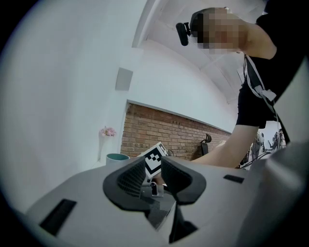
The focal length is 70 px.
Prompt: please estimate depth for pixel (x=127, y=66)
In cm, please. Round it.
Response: around 59 centimetres

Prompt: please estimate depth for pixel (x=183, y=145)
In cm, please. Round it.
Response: around 115 centimetres

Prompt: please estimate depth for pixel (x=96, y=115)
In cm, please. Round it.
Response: around 39 centimetres

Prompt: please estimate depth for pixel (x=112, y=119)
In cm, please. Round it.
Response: around 63 centimetres

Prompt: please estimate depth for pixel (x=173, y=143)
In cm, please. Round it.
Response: around 108 centimetres

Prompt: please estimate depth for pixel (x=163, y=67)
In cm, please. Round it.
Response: around 105 centimetres

